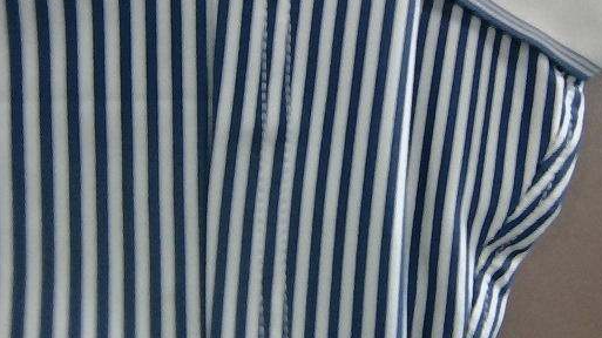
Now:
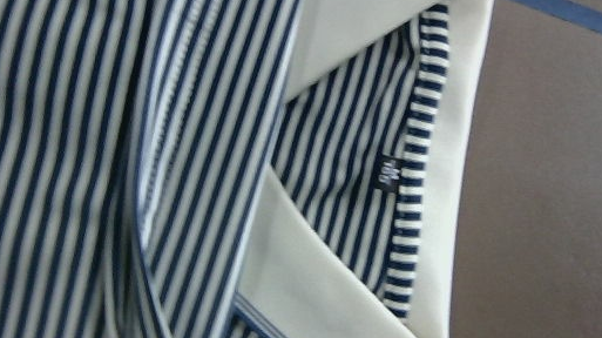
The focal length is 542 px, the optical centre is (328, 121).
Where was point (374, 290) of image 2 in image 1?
out of view
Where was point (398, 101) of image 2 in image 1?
out of view
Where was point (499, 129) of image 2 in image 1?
out of view
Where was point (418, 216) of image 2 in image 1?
out of view
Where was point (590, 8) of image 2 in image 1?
out of view
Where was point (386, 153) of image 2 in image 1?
out of view
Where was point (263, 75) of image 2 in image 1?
out of view
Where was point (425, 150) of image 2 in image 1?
out of view
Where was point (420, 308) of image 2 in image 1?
out of view
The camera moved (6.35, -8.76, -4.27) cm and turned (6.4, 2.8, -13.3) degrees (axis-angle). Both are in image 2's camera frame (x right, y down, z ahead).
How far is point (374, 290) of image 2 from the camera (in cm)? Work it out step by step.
In image 1: out of view, so can't triangulate
Depth ≈ 21.9 cm
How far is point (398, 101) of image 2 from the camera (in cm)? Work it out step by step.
In image 1: out of view, so can't triangulate
Depth ≈ 22.2 cm
